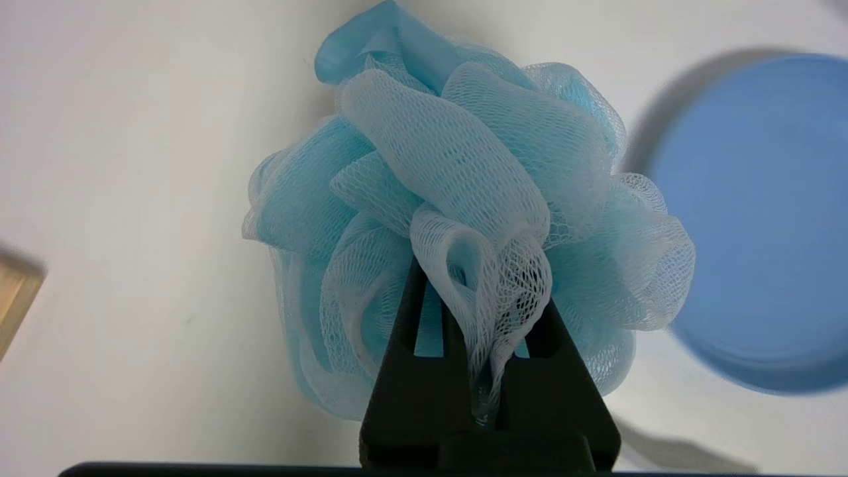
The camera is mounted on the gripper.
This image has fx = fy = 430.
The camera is 26.4 centimetres above the table.
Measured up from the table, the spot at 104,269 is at 0.0 centimetres.
